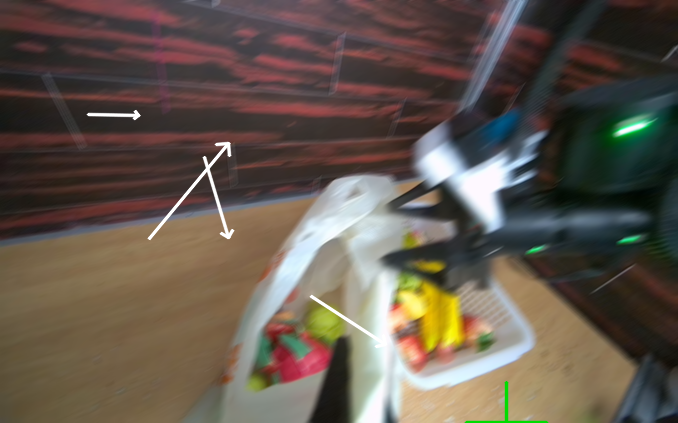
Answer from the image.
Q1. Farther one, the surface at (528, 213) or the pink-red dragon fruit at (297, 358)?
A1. the pink-red dragon fruit at (297, 358)

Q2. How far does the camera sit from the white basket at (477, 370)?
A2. ~0.339 m

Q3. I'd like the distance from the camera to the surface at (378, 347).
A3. ~0.080 m

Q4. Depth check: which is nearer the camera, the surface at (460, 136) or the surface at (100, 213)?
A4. the surface at (460, 136)

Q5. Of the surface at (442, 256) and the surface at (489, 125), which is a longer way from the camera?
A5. the surface at (442, 256)

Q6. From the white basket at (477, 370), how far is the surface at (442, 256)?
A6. ~0.241 m

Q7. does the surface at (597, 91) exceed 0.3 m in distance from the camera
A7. no

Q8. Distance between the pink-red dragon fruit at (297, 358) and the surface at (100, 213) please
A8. ~0.509 m

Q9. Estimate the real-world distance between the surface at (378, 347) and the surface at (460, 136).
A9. ~0.140 m

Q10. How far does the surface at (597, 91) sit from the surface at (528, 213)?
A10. ~0.096 m

